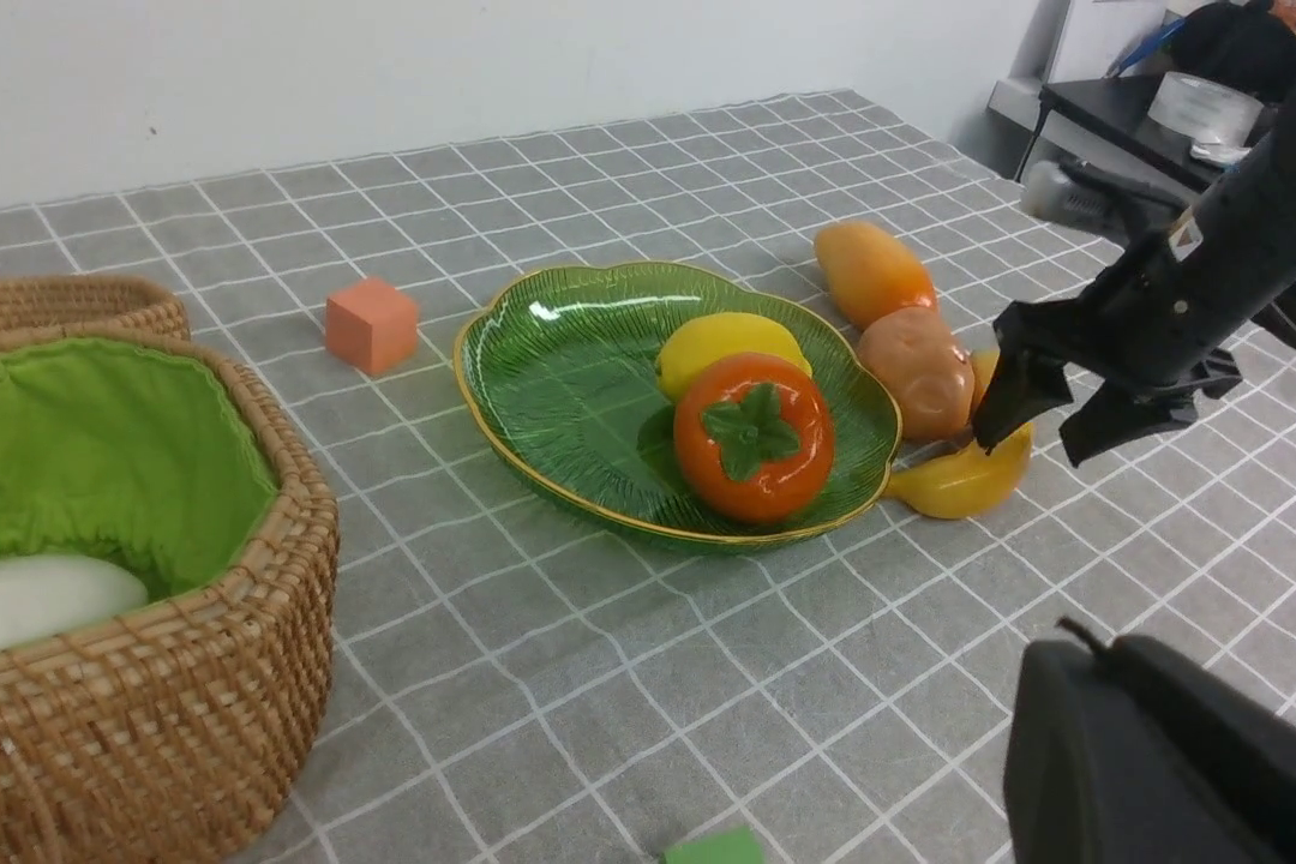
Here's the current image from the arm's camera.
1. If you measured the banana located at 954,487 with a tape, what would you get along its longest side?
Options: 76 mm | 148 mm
76 mm
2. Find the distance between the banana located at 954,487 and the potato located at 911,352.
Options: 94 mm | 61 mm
94 mm
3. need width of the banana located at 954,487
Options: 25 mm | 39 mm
39 mm
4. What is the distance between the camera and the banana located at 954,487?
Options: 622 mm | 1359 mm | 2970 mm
622 mm
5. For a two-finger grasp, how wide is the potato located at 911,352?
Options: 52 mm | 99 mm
52 mm
